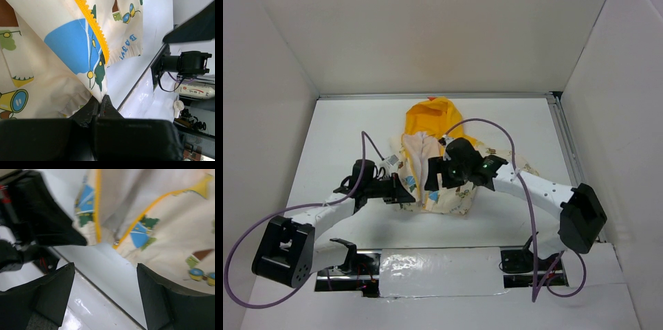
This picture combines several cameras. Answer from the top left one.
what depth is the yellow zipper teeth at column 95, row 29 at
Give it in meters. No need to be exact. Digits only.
0.11

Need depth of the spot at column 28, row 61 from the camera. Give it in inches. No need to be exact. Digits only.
5

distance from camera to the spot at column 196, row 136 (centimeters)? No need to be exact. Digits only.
368

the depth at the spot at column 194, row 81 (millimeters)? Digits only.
770

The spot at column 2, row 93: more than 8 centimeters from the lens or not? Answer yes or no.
yes

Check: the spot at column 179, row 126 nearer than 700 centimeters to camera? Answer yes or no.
yes

